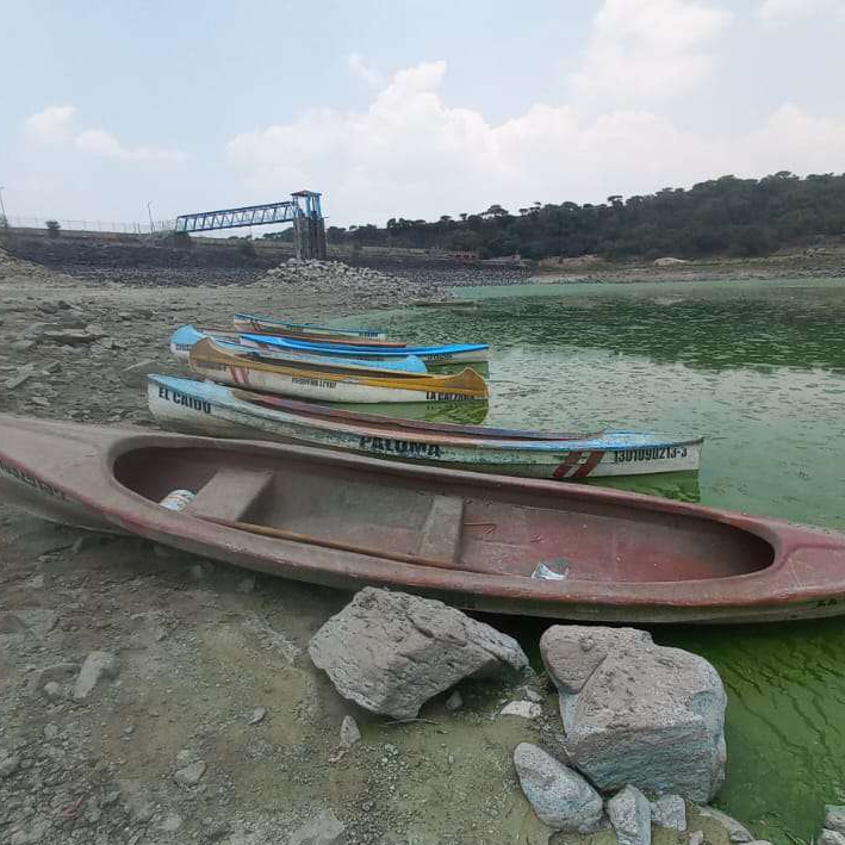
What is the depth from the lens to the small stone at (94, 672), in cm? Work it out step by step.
Edges: (71, 696), (116, 656)
Physical size across the line of sight ≈ 38.0 cm
Size in the image = √((116 − 71)² + (696 − 656)²) = 60 px
Focal length ≈ 580 px
Distance from the camera = focal length × physical size / size in the image = 580 × 38.0 / 60 = 367.3 cm
